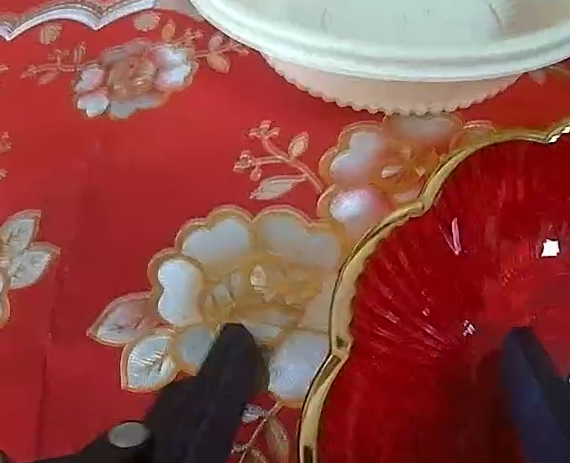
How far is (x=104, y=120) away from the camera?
173mm

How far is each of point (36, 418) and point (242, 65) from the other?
133 millimetres

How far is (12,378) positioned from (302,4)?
16.3 centimetres

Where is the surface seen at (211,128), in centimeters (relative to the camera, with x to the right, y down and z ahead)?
(-2.5, -3.3, 16.5)

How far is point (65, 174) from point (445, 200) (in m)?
0.122

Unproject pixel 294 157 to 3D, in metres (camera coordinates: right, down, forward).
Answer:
(0.003, -0.022, 0.156)

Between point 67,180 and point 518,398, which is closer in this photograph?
point 518,398

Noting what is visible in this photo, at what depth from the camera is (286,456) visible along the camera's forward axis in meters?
0.115

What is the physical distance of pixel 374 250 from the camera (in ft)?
0.354

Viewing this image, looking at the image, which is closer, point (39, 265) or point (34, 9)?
point (39, 265)

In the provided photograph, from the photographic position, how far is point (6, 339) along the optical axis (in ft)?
0.449

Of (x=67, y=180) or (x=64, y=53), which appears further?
(x=64, y=53)

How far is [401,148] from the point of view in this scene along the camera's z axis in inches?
6.05

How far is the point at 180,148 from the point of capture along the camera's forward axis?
0.163m

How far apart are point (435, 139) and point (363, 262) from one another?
0.217 ft

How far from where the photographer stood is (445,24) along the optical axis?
17.8 cm

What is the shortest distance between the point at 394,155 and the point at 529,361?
0.078 meters

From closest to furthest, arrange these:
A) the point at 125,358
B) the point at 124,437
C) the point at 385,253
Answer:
1. the point at 124,437
2. the point at 385,253
3. the point at 125,358

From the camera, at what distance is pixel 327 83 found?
0.472ft

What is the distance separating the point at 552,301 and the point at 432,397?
1.65 inches

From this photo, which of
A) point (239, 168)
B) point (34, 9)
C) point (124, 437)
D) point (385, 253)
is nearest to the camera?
point (124, 437)

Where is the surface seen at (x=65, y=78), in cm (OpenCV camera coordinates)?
(-9.0, -5.9, 18.7)

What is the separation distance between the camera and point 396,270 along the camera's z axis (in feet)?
0.363
